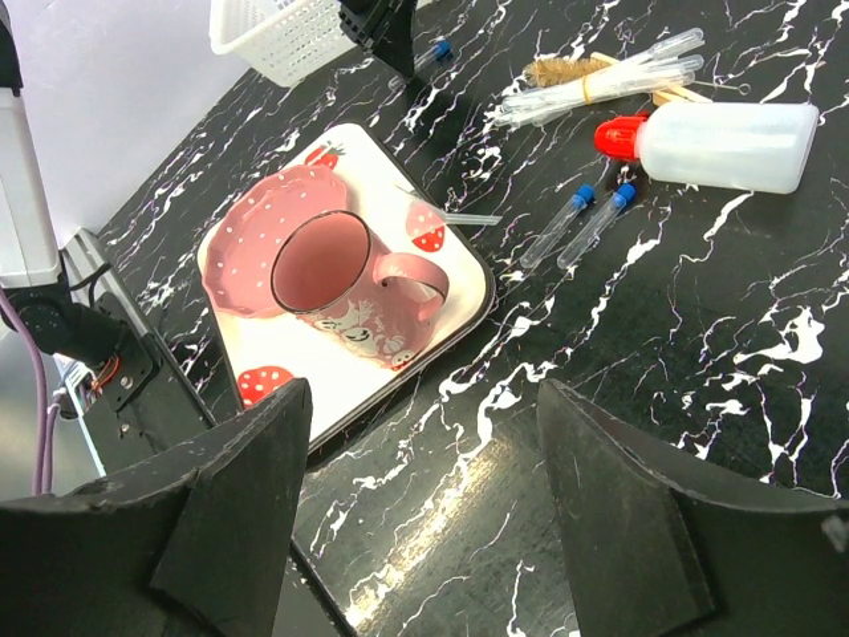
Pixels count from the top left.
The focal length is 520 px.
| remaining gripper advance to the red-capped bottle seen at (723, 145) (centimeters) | 25 |
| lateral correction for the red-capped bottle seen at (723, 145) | right |
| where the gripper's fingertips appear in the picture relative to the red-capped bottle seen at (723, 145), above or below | below |
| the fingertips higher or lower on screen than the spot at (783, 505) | higher |
